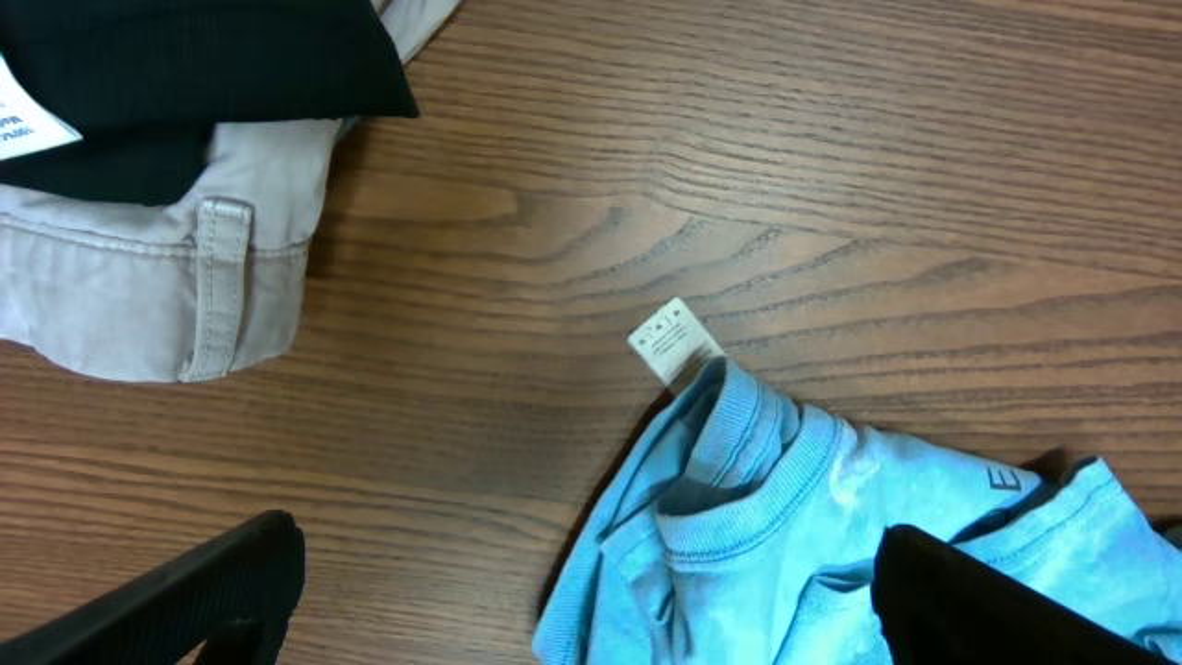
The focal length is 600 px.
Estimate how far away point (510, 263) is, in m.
0.232
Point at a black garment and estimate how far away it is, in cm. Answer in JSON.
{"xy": [144, 71], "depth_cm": 11.5}
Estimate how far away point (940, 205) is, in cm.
23.1
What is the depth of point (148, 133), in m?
0.135
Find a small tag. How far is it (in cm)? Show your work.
Position in the image: (675, 344)
Edge pixels: (651, 316), (697, 371)
Size in the image = √((697 − 651)² + (371 − 316)²) = 72 px
Real size ≈ 2.9 cm
Depth = focal length × real size / size in the image = 600 × 2.9 / 72 = 24.2 cm
